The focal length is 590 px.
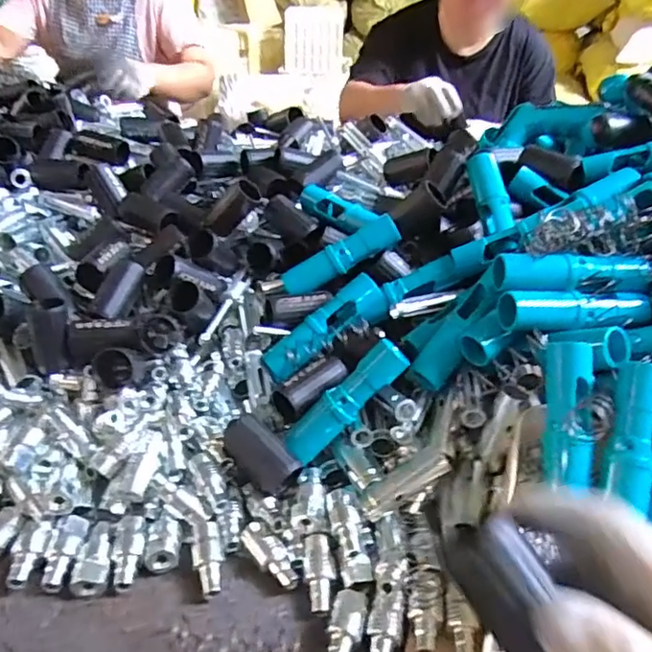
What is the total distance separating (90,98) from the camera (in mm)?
932

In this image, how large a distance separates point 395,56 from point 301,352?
1189mm

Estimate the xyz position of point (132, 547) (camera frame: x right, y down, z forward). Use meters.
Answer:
(-0.135, 0.155, 0.412)

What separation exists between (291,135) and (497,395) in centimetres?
51.3

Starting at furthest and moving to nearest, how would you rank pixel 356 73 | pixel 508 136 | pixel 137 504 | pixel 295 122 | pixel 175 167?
pixel 356 73 > pixel 295 122 > pixel 508 136 > pixel 175 167 > pixel 137 504

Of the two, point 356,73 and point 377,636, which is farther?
point 356,73

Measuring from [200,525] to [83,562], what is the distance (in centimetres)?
8.0

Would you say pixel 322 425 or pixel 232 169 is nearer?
pixel 322 425

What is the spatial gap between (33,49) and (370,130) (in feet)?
4.43

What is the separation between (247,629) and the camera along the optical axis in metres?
0.37

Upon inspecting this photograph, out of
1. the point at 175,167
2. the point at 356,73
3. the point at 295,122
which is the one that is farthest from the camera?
the point at 356,73

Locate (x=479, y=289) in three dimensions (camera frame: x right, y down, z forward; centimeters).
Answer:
(12.9, -3.1, 49.5)

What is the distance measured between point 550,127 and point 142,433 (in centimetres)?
58.2

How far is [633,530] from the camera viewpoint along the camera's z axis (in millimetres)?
227

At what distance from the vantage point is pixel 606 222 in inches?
18.53

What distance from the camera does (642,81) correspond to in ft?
2.13

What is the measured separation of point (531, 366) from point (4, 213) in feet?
1.85

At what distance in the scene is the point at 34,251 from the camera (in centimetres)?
66.0

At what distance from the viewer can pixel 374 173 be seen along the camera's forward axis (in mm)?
723

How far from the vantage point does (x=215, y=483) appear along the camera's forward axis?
44.6 cm

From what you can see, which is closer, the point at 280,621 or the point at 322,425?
the point at 280,621

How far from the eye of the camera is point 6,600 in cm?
38.5

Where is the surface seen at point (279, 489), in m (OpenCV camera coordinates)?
(-0.035, 0.123, 0.445)
